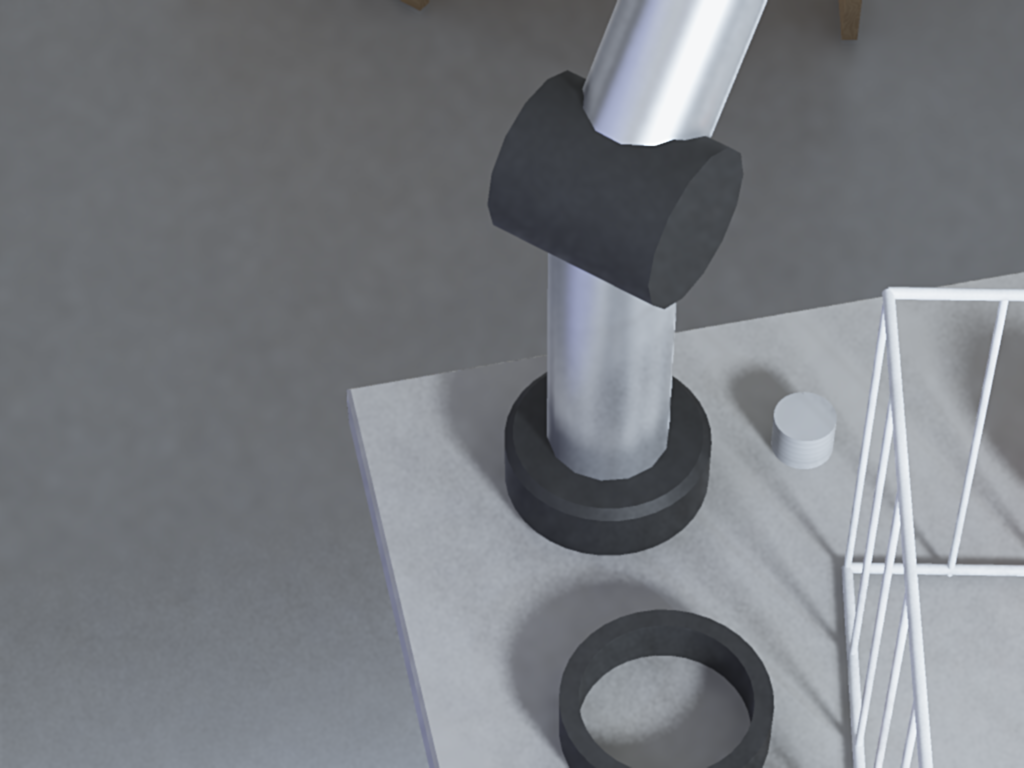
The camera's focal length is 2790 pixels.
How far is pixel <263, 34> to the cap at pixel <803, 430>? Estimated: 1.30 m.
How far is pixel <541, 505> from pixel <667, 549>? Straight line: 0.06 m.
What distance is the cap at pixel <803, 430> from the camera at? The cap at pixel <803, 430> sits about 1.30 m away.
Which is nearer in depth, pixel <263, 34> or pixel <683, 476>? I'd say pixel <683, 476>.
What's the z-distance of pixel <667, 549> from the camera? Approximately 1.29 m.
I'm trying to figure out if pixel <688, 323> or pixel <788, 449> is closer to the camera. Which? That would be pixel <788, 449>.
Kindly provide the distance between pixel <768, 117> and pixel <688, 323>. approx 0.25 m
